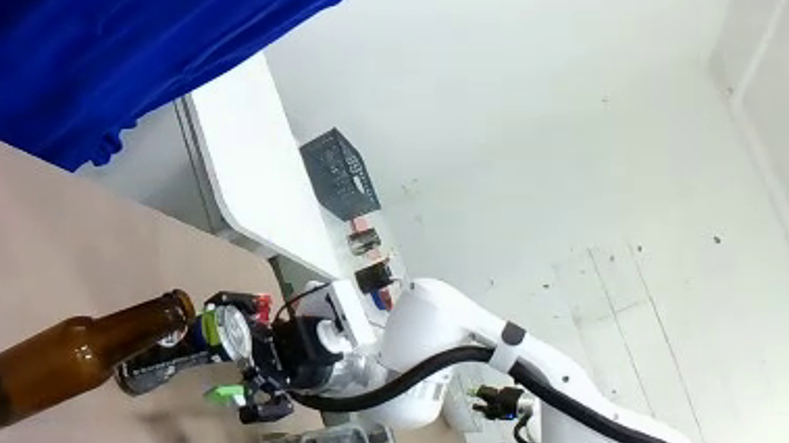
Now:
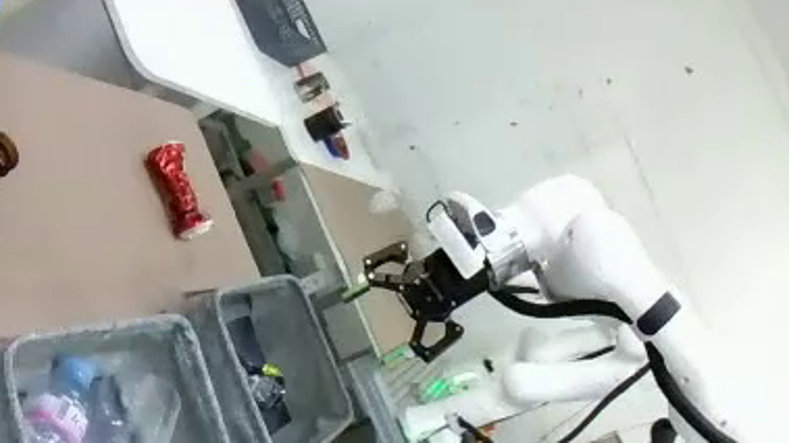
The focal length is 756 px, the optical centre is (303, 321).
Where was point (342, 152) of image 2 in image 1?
[386, 306]
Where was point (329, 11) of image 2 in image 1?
[381, 168]
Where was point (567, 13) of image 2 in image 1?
[604, 180]
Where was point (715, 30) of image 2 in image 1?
[744, 199]
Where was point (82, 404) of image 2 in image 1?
out of view
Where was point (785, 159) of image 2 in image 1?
out of view
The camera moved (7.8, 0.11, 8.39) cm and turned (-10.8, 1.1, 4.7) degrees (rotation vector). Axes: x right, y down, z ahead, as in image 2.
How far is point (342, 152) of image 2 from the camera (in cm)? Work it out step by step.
Match in image 1: (386, 306)
Lens distortion: small
With the camera's turn undone = (386, 306) rotated by (10.8, -1.1, -4.7) degrees = (366, 155)
Shift in x = 366 - 342 = 24 px
Pixels from centre = 366 - 303 = 63 px
Depth = (focal length * move right - pixels from centre * move ahead) / shift = (756 * 7.8 - 63 * 8.39) / 24 = (5896.8 - 528.57) / 24 = 5368.23 / 24 = 223.7 cm
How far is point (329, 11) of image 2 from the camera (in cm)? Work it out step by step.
Match in image 1: (381, 168)
Lens distortion: too large to triangulate
Depth ≈ 317.8 cm
